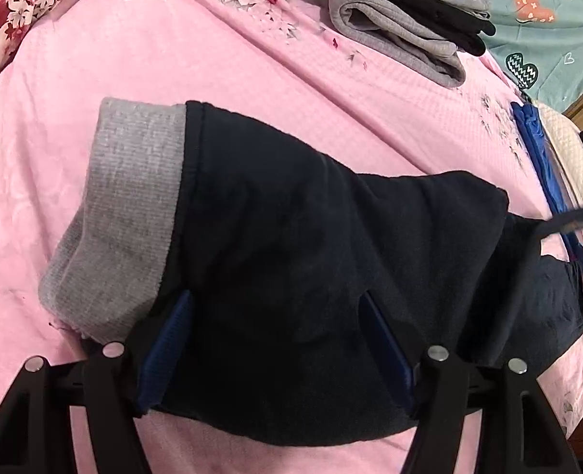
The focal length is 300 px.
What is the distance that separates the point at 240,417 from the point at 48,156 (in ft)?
0.522

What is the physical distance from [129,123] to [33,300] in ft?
0.293

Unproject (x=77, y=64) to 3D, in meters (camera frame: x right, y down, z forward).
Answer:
(-0.150, -0.120, 0.141)

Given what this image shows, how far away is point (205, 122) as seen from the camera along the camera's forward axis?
0.327 feet

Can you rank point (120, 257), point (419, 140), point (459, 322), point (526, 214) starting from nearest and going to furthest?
point (120, 257) < point (459, 322) < point (419, 140) < point (526, 214)

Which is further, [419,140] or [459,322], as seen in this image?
[419,140]

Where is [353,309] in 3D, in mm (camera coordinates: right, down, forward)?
(25, 29, 114)

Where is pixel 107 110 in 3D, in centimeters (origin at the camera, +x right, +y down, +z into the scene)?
(-6.5, -4.4, 8.4)

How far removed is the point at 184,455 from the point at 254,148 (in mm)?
123

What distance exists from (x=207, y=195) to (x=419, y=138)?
241 mm

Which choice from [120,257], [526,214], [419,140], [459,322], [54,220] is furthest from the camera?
[526,214]

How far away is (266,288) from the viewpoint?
104mm

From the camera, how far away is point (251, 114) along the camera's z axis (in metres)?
0.187

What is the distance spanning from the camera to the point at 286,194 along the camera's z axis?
106 mm

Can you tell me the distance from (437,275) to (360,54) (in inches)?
10.06

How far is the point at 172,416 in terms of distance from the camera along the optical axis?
0.096 m

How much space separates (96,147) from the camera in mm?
81

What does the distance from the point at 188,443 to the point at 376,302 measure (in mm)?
92

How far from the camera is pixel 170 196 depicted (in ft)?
0.302

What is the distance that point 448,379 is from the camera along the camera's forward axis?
63 millimetres

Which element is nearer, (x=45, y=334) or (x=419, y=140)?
(x=45, y=334)

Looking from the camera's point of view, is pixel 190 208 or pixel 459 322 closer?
pixel 190 208

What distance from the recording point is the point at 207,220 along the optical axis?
0.099 metres
